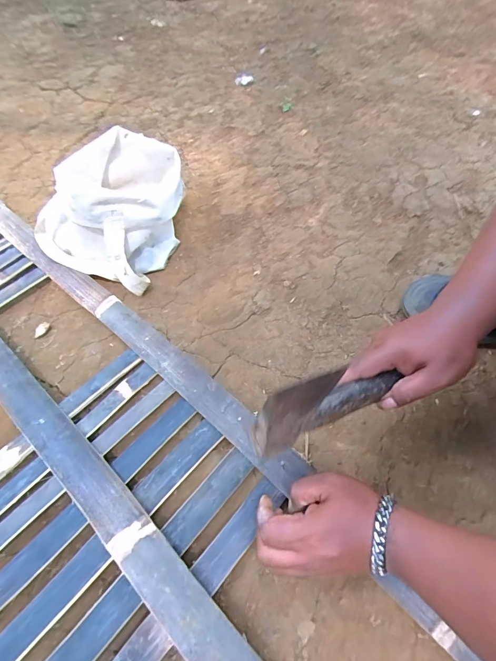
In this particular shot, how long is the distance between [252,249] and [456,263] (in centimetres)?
33.1

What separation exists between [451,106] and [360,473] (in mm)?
876

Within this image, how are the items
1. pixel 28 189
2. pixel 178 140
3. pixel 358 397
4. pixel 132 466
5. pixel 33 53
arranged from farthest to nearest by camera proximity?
pixel 33 53
pixel 178 140
pixel 28 189
pixel 132 466
pixel 358 397

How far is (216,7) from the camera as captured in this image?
1248 mm

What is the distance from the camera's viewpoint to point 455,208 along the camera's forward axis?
646 mm

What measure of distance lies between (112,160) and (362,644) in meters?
0.745

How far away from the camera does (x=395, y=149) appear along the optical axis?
76.5 centimetres

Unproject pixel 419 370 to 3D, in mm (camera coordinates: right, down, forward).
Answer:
(164, 38, 344)

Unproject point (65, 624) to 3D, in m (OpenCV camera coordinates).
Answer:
(-0.179, 0.288, 0.354)

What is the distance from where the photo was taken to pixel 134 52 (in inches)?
41.65

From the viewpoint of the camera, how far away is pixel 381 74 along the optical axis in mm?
941

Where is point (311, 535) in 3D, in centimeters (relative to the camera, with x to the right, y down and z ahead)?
(5.5, 17.8, 31.3)

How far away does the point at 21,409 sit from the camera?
43.4 centimetres

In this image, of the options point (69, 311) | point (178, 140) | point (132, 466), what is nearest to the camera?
point (132, 466)

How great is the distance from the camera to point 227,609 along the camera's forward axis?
363mm

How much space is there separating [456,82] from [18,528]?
1.222 metres

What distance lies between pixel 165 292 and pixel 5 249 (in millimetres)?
288

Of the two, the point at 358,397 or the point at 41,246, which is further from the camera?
the point at 41,246

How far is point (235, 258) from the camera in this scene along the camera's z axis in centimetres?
62.6

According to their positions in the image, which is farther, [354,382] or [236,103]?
[236,103]

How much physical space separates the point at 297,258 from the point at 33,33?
3.797ft

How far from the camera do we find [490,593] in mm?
219

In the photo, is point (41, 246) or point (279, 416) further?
point (41, 246)
